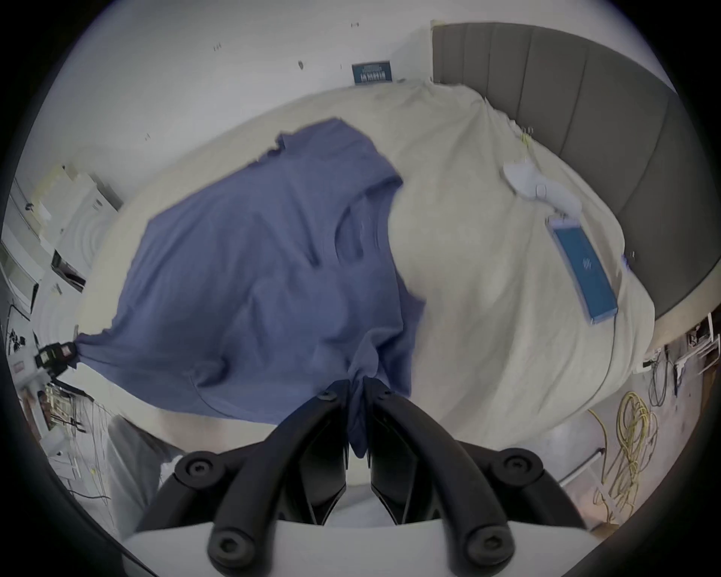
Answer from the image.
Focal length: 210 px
Which is nearer to us in this shot, the surface at (257, 144) or the surface at (242, 373)? Tell me briefly.
=> The surface at (242, 373), by the look of it.
I'd like to know the distance between the surface at (368, 325) and the surface at (433, 345). Report lengths in inches. Tell me briefly.
=> Somewhere around 2.5 in.
Compute the norm of the vector from the surface at (433, 437) to the surface at (172, 305). Report lengths in inches. Tell me briefly.
=> That's roughly 14.7 in.
Tell me the distance from the viewpoint to the surface at (368, 325). Report lengths in inches. Tell me briefly.
=> About 7.8 in.
Distance between the surface at (242, 373) and the surface at (257, 144) please
Report lengths in inches. Tell me briefly.
=> Around 22.1 in.
Please tell me the depth of the surface at (433, 437) as seen from the camera. Report lengths in inches. Tell me briefly.
=> Close to 2.2 in.
Between the surface at (433, 345) and the surface at (172, 305), which is nearer the lens? Tell me briefly.
=> The surface at (433, 345) is in front.
